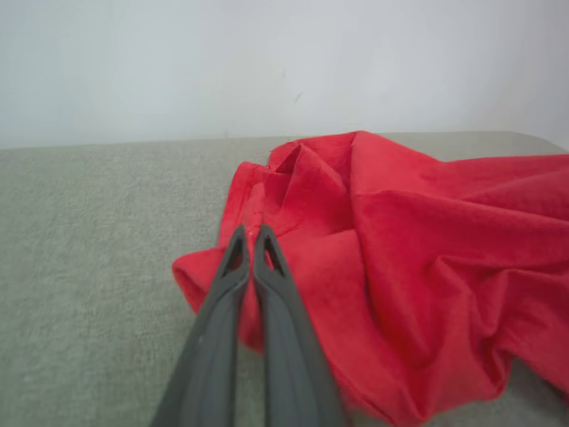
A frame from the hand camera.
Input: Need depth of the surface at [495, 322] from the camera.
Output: 5.5 inches
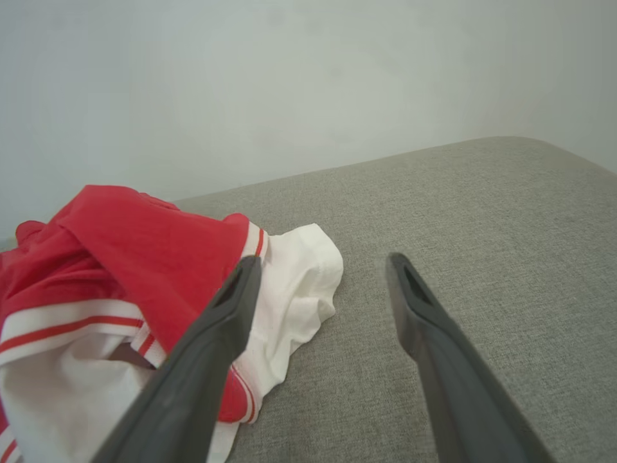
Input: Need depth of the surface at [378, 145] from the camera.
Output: 21.4 inches
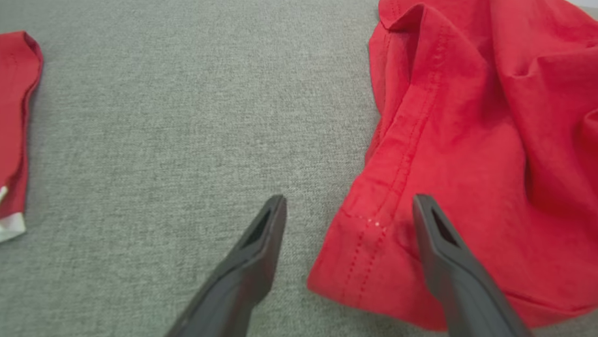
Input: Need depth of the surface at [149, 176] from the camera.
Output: 5.8 inches
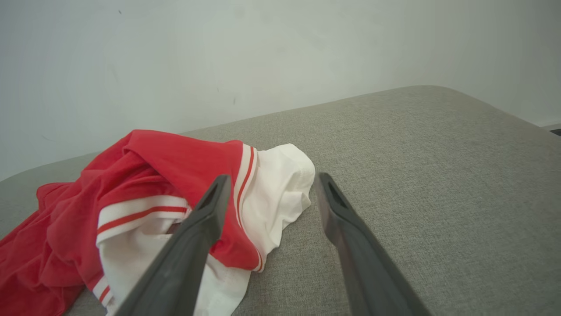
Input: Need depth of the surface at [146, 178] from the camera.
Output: 5.3 inches
